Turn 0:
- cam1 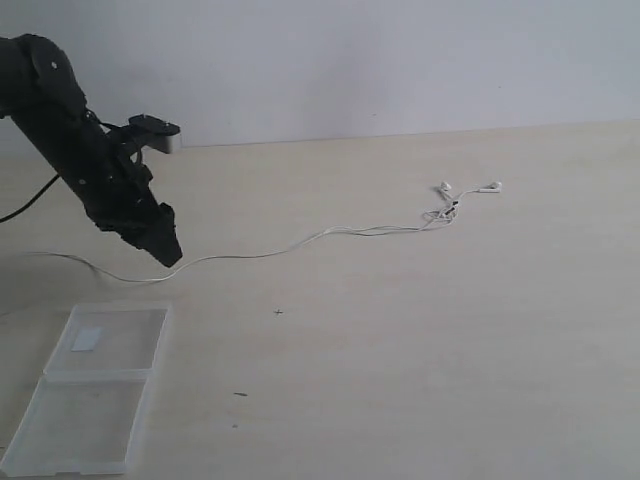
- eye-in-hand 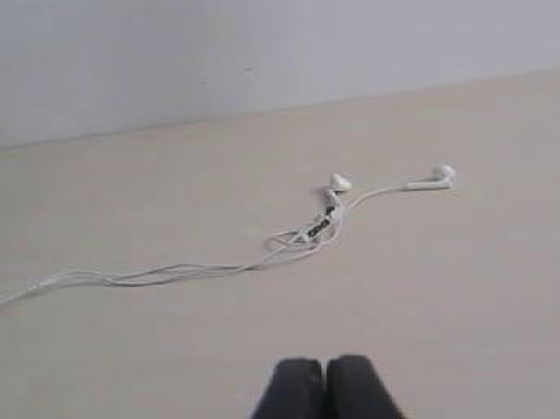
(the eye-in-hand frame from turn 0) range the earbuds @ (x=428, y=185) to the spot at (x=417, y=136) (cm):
9
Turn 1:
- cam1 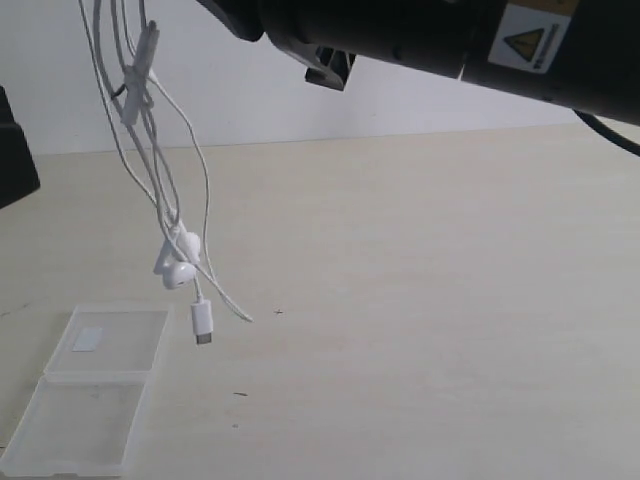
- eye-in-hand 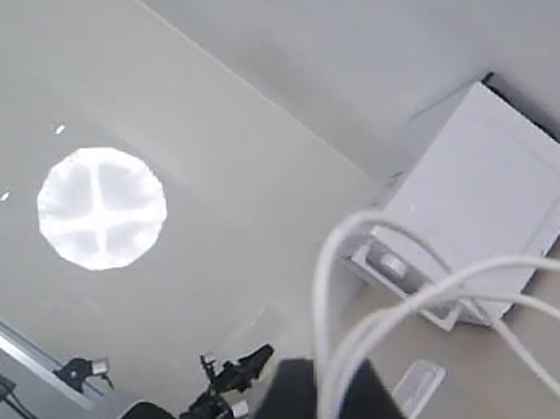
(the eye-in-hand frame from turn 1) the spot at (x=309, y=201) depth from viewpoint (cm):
226
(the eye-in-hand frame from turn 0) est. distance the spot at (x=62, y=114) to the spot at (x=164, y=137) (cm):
12
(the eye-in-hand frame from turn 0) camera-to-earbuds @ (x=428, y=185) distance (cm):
59
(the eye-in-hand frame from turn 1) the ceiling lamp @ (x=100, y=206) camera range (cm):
221
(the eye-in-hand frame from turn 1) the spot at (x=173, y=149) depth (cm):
222
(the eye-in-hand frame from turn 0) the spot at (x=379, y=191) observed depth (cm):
60
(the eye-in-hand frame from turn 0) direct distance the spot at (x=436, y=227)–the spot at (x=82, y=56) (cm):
40
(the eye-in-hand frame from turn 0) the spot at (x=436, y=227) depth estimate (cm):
54
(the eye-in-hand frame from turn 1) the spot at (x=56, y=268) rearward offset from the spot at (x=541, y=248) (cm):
93
